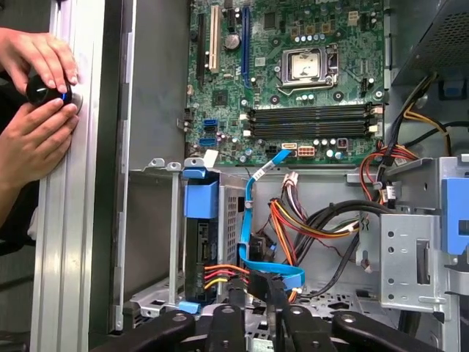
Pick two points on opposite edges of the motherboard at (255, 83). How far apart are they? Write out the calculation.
Physical size: about 24.5 cm
Opposite edges: (187, 83), (382, 83)
Size in the image = 382 - 187 = 195 px
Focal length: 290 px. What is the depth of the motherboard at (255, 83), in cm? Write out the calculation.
Depth = focal length * physical size / size in the image = 290 * 24.5 / 195 = 36.4 cm
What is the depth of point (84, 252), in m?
0.453
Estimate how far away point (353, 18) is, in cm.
33.5
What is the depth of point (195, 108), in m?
0.392
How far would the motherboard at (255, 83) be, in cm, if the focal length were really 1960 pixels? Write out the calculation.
Depth = focal length * physical size / size in the image = 1960 * 24.5 / 195 = 246.3 cm
